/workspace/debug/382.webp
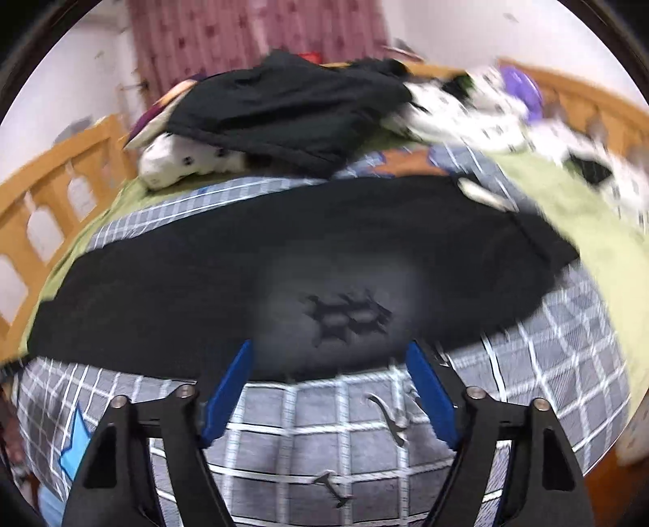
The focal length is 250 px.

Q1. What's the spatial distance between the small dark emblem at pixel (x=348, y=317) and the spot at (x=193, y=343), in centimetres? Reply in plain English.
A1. Going straight from the small dark emblem at pixel (x=348, y=317) to the spot at (x=193, y=343) covers 14.7 cm.

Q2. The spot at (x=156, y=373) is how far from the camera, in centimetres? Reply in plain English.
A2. The range from the camera to the spot at (x=156, y=373) is 19.1 cm.

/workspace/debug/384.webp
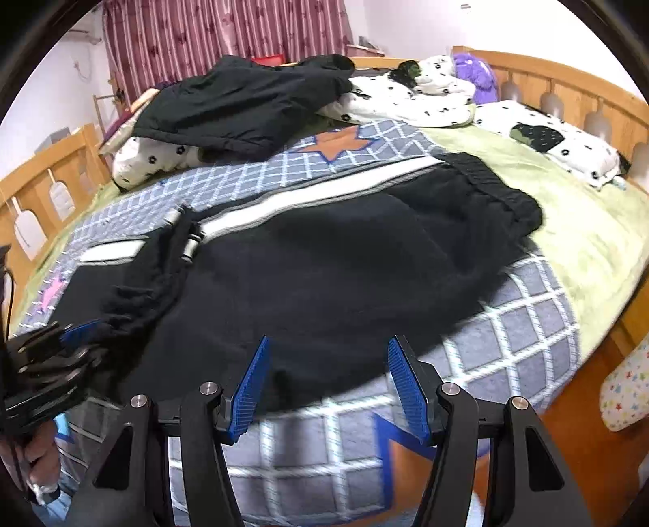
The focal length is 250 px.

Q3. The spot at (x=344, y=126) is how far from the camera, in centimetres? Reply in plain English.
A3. Measured from the camera, the spot at (x=344, y=126) is 64.8 cm away.

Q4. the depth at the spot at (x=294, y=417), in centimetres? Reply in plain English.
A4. The distance between the lens and the spot at (x=294, y=417) is 14.1 cm.

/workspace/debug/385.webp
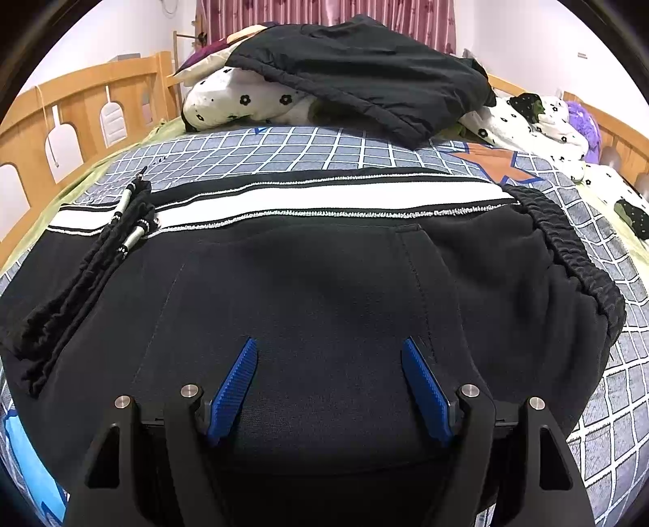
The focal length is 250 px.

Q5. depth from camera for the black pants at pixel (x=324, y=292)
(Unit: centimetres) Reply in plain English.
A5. From where the picture was taken, the black pants at pixel (x=324, y=292) is about 13.1 cm away.

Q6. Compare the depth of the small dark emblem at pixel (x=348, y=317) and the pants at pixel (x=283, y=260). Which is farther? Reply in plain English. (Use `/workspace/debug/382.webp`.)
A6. Of the small dark emblem at pixel (x=348, y=317) and the pants at pixel (x=283, y=260), the camera is farther from the pants.

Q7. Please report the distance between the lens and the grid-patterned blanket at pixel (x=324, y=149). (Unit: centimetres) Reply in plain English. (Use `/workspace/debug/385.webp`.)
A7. The distance from the camera to the grid-patterned blanket at pixel (x=324, y=149) is 34.0 cm.

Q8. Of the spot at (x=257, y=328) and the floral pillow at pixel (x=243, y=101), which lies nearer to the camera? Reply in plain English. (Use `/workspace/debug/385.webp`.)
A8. Between the spot at (x=257, y=328) and the floral pillow at pixel (x=243, y=101), the lens is nearest to the spot at (x=257, y=328).

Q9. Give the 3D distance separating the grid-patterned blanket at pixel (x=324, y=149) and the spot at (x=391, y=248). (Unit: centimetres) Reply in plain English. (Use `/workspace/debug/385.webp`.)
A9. The actual distance between the grid-patterned blanket at pixel (x=324, y=149) and the spot at (x=391, y=248) is close to 26.3 cm.

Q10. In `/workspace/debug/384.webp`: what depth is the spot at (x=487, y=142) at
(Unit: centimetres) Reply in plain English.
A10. The camera sees the spot at (x=487, y=142) at a depth of 51.4 cm.

